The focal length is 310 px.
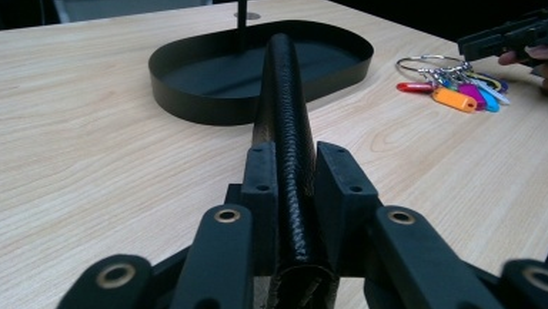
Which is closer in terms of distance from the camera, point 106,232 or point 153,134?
point 106,232

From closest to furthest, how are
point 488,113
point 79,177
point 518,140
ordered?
point 79,177
point 518,140
point 488,113

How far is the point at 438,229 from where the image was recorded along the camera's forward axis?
22.3 centimetres

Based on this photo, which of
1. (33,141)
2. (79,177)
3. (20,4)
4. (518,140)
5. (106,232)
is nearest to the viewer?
(106,232)

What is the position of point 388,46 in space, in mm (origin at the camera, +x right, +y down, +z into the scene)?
(190, -180, 514)

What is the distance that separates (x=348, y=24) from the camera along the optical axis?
58.4cm

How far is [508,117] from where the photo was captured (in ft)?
1.19

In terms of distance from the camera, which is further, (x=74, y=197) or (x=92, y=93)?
(x=92, y=93)

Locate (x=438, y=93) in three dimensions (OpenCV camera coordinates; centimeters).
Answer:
(19.7, -7.3, 37.2)

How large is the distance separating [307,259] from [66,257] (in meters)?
0.16

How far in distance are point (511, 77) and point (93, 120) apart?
1.806 ft

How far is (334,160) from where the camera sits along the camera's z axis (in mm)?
90

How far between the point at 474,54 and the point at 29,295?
1.621 ft

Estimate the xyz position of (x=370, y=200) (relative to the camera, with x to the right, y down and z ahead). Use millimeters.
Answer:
(23, 11, 75)

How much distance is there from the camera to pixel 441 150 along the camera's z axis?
0.977ft

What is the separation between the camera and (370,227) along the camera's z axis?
7.5 centimetres

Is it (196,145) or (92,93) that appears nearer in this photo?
(196,145)

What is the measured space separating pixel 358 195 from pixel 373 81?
0.36 metres

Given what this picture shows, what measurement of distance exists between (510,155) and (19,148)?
0.43 metres

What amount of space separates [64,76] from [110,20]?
201mm

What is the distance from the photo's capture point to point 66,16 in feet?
4.49

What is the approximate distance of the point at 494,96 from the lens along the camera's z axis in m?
0.39

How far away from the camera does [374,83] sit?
395mm
